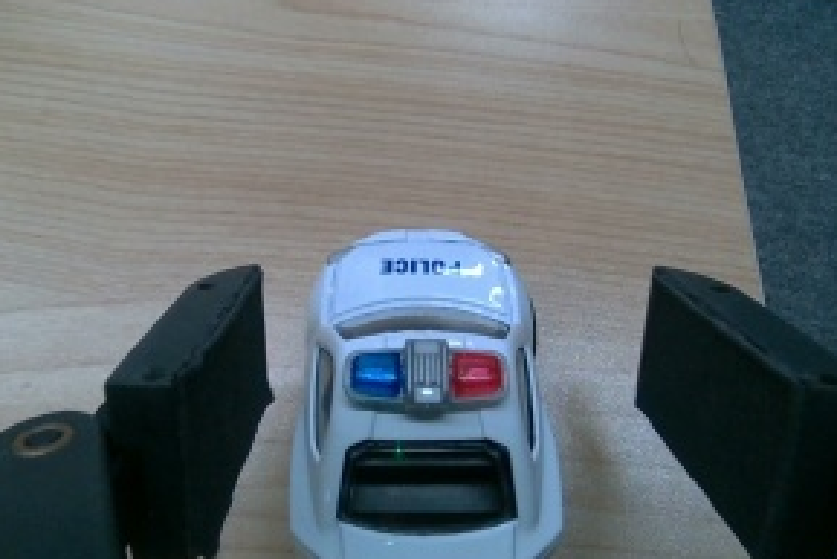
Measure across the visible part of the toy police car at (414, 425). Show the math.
Real span ≈ 3.8 cm
Opposite edges: (296, 425), (548, 425)
Span in pixels = 548 - 296 = 252 px
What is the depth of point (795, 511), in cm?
6.8
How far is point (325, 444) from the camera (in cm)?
8.7
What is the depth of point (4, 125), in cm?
15.3
